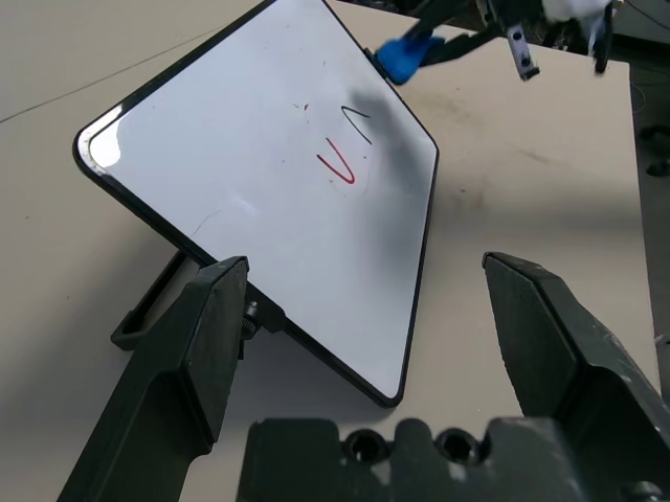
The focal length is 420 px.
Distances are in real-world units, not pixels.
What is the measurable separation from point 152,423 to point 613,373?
0.080 metres

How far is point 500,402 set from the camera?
247 mm

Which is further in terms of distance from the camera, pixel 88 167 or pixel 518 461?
pixel 88 167

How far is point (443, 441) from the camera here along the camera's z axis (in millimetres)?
61

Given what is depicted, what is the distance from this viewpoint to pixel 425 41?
33.6 cm

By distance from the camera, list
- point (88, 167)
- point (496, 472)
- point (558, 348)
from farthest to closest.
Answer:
point (88, 167)
point (558, 348)
point (496, 472)

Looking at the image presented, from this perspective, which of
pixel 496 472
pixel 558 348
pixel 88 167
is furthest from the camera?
pixel 88 167

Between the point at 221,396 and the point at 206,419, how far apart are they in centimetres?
1.0

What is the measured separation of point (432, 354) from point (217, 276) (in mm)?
198

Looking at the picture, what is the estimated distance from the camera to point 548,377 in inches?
3.31

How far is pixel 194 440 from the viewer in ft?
0.279

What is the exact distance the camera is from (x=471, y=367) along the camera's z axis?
262 millimetres

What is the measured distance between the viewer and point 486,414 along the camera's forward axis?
239mm

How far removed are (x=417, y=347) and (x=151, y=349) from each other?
21.4 centimetres

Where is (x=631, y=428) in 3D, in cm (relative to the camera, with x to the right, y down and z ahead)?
(4.7, 2.8, 6.6)

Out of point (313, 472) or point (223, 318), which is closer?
point (313, 472)

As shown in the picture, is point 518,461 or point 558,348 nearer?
point 518,461

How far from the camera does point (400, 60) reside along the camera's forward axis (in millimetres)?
341

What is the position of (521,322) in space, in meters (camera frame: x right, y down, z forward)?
(0.044, 0.016, 0.097)

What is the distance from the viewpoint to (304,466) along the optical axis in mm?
57

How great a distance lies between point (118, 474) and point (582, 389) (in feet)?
0.259

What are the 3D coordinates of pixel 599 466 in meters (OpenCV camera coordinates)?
(0.047, 0.038, 0.073)

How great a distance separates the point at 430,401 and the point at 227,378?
17.5 centimetres
